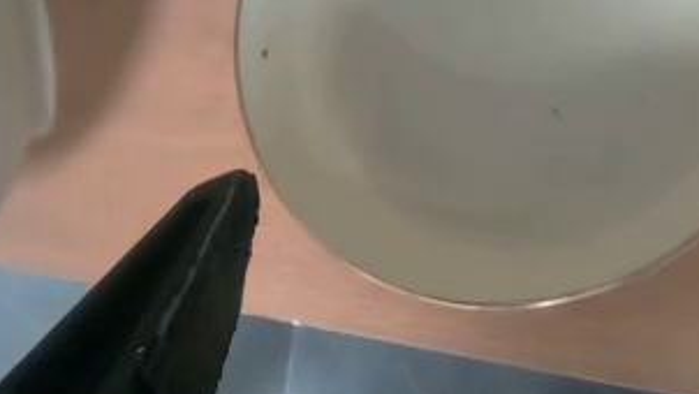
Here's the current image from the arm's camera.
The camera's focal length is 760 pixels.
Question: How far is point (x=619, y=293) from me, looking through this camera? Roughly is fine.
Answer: 0.18 m

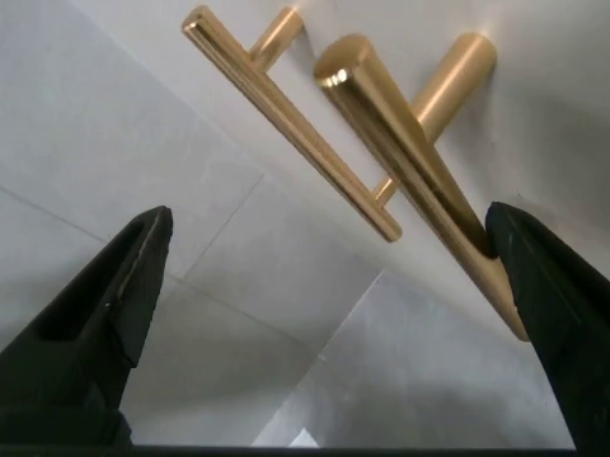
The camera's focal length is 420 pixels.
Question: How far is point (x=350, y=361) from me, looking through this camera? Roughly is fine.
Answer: 0.81 m

